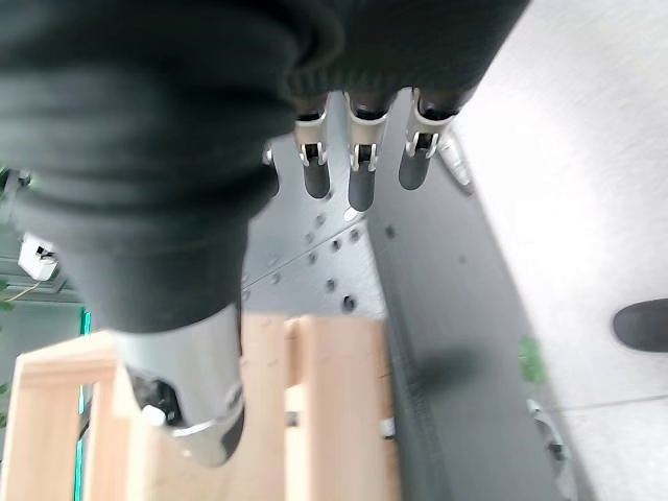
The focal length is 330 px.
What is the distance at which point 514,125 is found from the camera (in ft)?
1.966

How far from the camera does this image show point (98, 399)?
1.232 feet

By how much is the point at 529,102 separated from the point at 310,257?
57.5cm

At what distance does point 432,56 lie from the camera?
2.82 inches

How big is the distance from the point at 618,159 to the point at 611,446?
1.352ft

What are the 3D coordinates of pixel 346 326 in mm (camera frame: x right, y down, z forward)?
(14, 31, 174)

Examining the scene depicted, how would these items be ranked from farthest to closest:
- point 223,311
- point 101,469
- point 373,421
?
point 101,469, point 373,421, point 223,311

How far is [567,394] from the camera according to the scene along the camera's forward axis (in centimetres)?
49.1

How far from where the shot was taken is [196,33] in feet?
0.139

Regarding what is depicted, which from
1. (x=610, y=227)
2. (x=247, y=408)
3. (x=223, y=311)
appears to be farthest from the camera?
(x=610, y=227)

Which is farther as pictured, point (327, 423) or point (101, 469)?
point (101, 469)

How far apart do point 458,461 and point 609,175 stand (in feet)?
1.705

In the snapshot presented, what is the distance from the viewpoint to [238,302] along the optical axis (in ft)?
0.235

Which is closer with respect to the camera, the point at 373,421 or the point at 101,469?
the point at 373,421

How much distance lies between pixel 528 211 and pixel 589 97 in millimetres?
195

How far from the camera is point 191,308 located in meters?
0.061

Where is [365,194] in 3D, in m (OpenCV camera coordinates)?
(0.026, -0.039, 0.179)

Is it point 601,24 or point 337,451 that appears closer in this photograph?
point 337,451

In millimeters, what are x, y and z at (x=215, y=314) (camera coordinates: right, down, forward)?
(-20, 10, 65)

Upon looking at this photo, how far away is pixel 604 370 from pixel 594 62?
18.95 inches

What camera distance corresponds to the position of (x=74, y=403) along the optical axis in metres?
0.354

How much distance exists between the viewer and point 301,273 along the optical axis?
0.262 meters

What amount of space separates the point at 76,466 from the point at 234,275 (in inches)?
16.89
